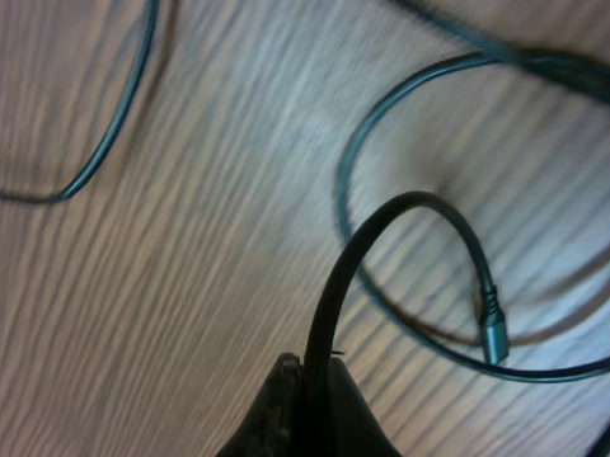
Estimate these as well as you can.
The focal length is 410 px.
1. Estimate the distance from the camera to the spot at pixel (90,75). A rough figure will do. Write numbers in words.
one hundred eighty-two millimetres
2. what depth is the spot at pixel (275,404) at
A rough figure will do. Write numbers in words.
seventy-one millimetres
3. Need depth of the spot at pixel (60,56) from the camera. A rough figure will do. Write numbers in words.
one hundred eighty-three millimetres
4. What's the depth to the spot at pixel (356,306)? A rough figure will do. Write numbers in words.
one hundred eighty-seven millimetres
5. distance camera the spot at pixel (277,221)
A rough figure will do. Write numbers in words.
one hundred eighty-three millimetres
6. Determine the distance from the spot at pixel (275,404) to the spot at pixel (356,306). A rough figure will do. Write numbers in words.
one hundred twenty millimetres
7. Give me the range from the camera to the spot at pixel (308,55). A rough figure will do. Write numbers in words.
one hundred fifty-four millimetres
